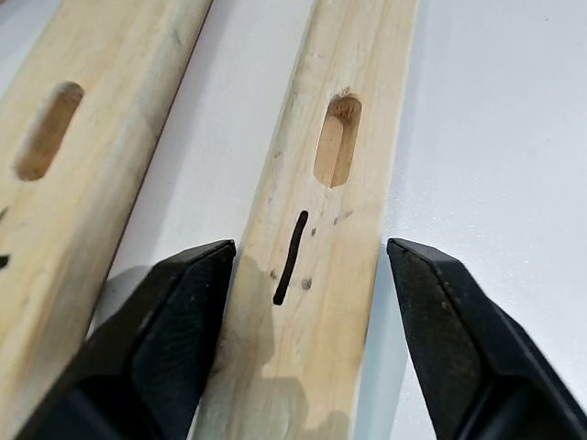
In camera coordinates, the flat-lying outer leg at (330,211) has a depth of 92 mm.
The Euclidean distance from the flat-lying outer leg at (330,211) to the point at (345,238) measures 10 mm.
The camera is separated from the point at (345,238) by 90 mm.
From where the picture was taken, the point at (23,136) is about 94 mm away.
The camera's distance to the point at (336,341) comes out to 81 mm.
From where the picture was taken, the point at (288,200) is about 93 mm away.
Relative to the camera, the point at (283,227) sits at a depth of 90 mm.
